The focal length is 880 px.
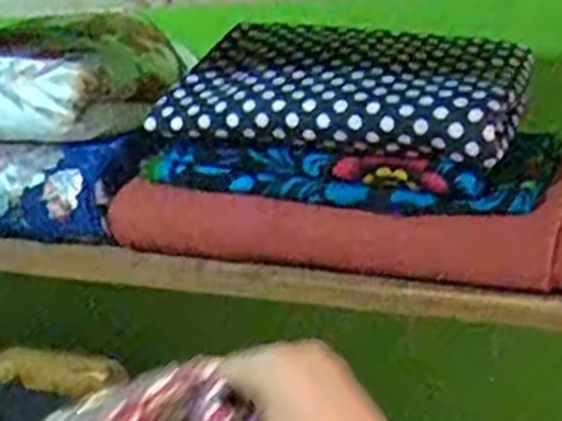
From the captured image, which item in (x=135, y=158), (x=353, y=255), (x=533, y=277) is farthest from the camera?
(x=135, y=158)

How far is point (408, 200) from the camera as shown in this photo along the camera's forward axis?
0.656m

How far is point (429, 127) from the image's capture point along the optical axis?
24.30 inches

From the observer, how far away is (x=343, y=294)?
0.653 metres

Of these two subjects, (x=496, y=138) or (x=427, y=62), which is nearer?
(x=496, y=138)

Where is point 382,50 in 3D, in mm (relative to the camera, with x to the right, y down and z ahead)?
(84, -133, 732)

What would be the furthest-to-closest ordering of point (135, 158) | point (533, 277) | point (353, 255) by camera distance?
1. point (135, 158)
2. point (353, 255)
3. point (533, 277)

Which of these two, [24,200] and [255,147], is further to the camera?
[24,200]

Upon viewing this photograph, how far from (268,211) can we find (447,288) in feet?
0.499

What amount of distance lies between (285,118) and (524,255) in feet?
0.652

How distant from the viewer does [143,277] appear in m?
0.748

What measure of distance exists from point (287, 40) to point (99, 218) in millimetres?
222

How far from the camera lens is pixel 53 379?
38.70 inches

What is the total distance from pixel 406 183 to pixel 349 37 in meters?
0.178

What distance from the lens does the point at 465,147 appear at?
0.612 metres

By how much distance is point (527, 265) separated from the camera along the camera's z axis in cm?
59.7

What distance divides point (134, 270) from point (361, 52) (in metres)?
0.264

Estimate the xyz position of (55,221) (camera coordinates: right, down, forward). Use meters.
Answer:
(-0.196, 0.010, 0.773)

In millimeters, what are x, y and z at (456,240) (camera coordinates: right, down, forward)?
(122, 21, 613)

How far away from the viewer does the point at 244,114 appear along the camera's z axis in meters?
0.670

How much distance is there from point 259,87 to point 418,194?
5.96 inches

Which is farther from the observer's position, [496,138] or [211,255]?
[211,255]

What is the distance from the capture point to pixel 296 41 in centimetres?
75.4
